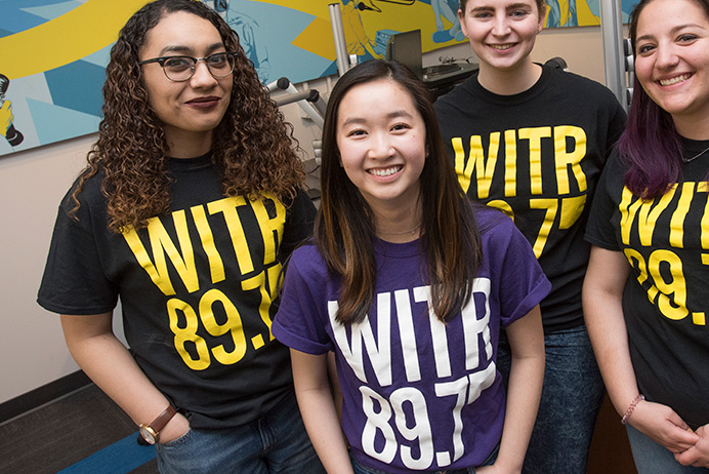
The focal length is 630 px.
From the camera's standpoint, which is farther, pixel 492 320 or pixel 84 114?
pixel 84 114

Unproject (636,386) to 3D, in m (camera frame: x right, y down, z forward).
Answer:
(0.54, 0.28, 1.18)

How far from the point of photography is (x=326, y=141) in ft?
3.55

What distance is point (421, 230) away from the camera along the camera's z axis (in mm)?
1083

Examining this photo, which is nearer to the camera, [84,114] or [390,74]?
[390,74]

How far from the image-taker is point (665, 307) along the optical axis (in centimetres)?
107

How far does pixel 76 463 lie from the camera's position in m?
2.75

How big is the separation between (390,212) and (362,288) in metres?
0.14

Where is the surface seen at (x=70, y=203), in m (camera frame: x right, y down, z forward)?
(-0.51, -0.06, 1.21)

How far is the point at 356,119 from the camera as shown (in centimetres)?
101

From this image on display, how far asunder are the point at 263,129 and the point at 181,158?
16cm

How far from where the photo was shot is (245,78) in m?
1.29

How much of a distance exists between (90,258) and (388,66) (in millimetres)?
644

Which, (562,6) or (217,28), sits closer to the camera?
(217,28)

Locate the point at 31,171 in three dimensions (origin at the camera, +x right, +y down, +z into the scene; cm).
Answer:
(-145, -30, 304)

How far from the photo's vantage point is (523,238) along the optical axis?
111 cm

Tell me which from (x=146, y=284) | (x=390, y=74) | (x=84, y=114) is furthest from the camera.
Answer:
(x=84, y=114)

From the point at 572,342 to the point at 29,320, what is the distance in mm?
2646

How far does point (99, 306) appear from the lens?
125 cm

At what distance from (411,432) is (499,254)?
33cm

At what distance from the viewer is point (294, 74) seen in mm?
3676

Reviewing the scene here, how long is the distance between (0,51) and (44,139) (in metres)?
0.41

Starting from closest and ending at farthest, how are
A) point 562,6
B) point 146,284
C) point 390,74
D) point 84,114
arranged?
point 390,74, point 146,284, point 84,114, point 562,6
